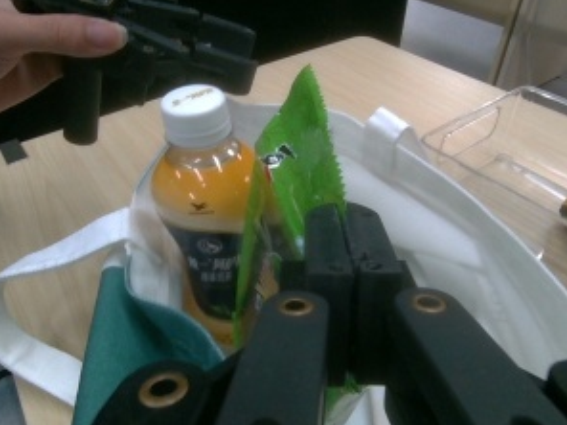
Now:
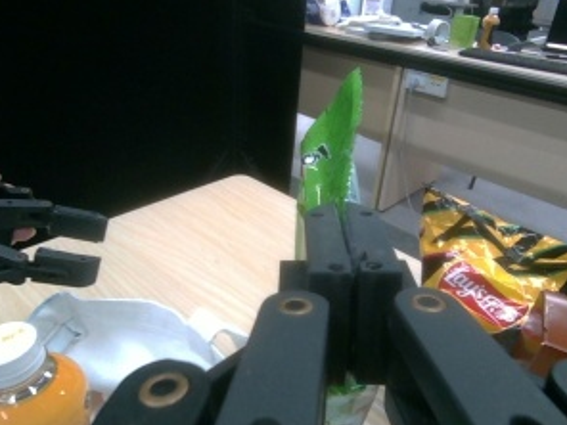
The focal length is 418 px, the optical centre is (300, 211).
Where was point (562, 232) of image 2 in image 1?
out of view
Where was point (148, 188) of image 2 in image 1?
hidden
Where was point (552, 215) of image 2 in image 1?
out of view
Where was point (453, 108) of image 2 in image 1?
out of view
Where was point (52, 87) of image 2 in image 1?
out of view
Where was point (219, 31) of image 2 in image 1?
out of view
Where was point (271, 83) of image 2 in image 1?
out of view
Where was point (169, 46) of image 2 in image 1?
out of view
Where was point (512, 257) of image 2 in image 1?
out of view
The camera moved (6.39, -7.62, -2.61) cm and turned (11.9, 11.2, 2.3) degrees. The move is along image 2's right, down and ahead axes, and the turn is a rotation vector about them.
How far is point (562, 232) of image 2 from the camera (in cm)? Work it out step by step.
In image 1: out of view, so can't triangulate
Depth ≈ 194.6 cm
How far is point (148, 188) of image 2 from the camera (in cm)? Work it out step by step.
In image 1: hidden, so can't triangulate
Depth ≈ 150.3 cm
